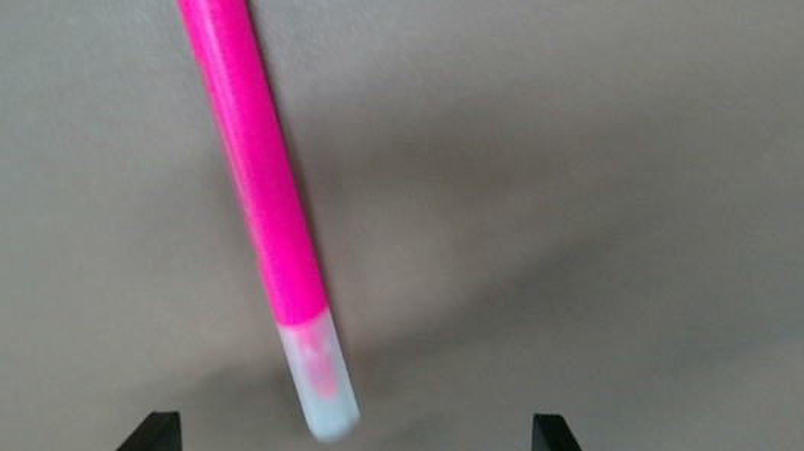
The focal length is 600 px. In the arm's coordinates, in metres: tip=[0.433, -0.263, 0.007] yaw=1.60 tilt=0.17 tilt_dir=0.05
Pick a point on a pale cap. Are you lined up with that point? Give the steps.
Pale cap: pixel (319, 388)
Spot straight below the gripper: (360, 405)
Error right in the picture: about -0.012 m
Error up in the picture: about 0.007 m
Picture right, in the arm's axes = (cos(yaw), sin(yaw)) = (cos(1.60), sin(1.60)) = (-0.029, 1.000)
Picture up, in the arm's axes = (-sin(yaw), cos(yaw)) = (-1.000, -0.029)
Move = error right * picture right + error up * picture up = -0.012 * (-0.029, 1.000) + 0.007 * (-1.000, -0.029) = (-0.007, -0.012) m
Goal = tip + move = (0.433, -0.263) + (-0.007, -0.012) = (0.426, -0.275) m
Length of the move = sqrt((-0.007)^2 + (-0.012)^2) = 0.014 m
Lined up (within 0.02 m)? 0.014 < 0.02, so yes
